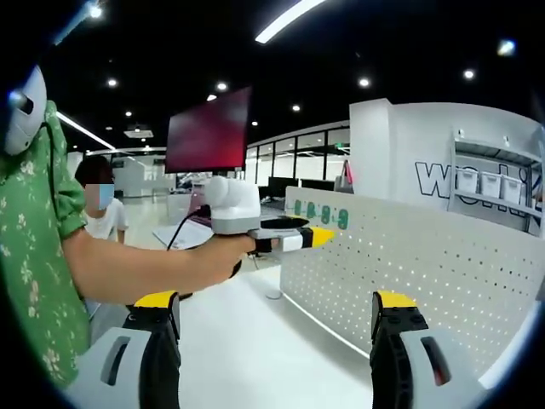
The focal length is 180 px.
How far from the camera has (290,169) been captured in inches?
195.24

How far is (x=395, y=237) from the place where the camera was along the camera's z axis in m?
0.272

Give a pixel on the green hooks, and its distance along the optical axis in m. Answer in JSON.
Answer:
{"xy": [319, 211], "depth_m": 0.433}

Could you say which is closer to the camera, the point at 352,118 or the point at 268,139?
the point at 352,118

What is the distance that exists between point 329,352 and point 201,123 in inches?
38.78

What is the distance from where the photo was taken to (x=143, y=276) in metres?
0.177

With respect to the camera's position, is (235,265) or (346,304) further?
(346,304)

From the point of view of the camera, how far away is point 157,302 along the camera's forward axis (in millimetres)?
80

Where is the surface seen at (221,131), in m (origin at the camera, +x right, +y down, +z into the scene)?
(-0.221, -0.329, 0.673)

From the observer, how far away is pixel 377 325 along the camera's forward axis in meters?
0.073

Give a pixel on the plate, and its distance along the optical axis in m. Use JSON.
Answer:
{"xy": [426, 264], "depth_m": 0.217}

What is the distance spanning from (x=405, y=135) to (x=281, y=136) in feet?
12.291

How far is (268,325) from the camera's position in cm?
43.4

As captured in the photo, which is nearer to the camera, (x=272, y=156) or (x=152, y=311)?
(x=152, y=311)

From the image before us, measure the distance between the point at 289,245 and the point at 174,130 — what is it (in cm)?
97.1

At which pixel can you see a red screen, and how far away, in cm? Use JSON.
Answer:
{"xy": [209, 132], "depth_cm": 70.7}

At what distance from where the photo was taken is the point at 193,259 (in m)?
0.208

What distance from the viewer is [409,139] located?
6.362 ft

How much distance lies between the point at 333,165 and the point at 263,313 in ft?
12.481

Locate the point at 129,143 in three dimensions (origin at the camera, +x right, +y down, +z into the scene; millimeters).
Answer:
(-5355, -2475, 4618)
